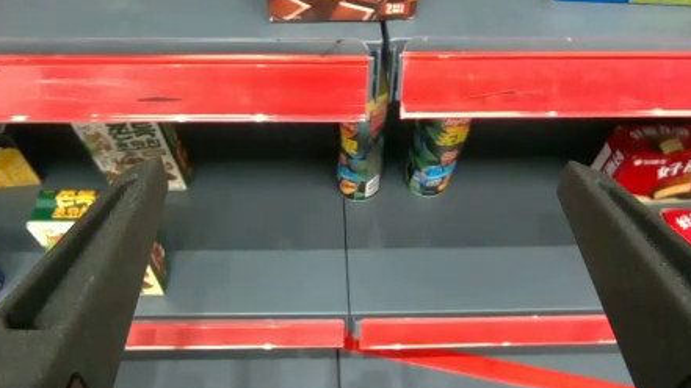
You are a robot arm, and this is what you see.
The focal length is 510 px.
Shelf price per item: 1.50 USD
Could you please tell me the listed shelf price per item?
The listed shelf price is 1.50 USD per item.
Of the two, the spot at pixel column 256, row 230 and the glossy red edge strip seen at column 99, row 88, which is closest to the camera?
the glossy red edge strip seen at column 99, row 88
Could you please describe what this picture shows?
A gripper's two dark jaws frame grey store-style shelves with red edge strips, holding a few boxes, packages and two colourful cylindrical containers.
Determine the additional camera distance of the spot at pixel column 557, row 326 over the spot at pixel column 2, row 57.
about 12.7 inches
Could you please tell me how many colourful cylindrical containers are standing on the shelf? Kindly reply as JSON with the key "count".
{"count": 2}
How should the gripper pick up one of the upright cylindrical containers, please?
Close the jaws gently around its sides and keep it upright while lifting it clear of the shelf.
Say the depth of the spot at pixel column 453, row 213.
about 27.3 inches
